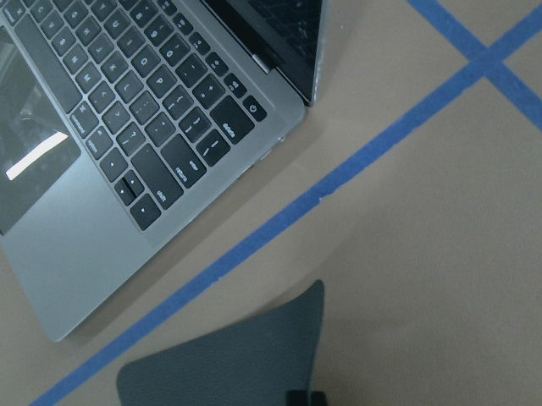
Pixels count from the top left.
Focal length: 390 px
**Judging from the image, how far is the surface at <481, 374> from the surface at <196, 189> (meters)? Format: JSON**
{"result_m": 0.169}

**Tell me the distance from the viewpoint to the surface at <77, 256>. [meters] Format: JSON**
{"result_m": 0.245}

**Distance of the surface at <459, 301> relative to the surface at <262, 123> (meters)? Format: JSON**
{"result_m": 0.134}

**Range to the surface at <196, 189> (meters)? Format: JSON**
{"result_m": 0.224}

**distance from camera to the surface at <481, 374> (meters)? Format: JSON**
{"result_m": 0.176}

